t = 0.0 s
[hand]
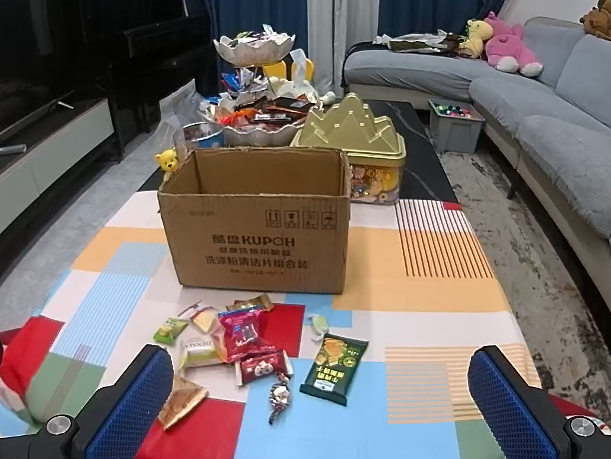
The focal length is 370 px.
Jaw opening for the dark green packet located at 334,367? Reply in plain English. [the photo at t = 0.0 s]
Best guess: 1.9 inches.

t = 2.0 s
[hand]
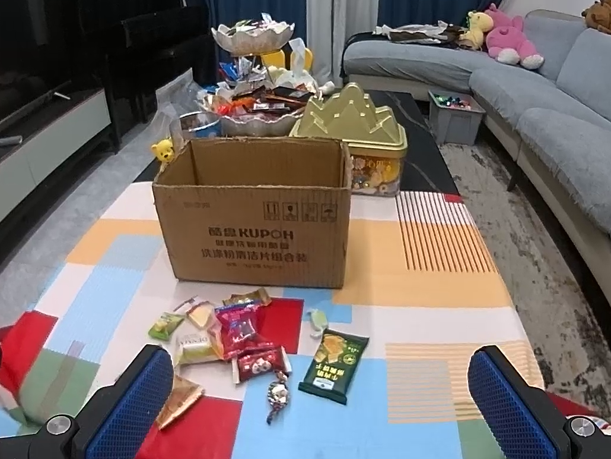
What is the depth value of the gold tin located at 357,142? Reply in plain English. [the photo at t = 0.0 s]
About 24.4 inches.

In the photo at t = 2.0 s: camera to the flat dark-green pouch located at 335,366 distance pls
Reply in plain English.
About 14.7 inches.

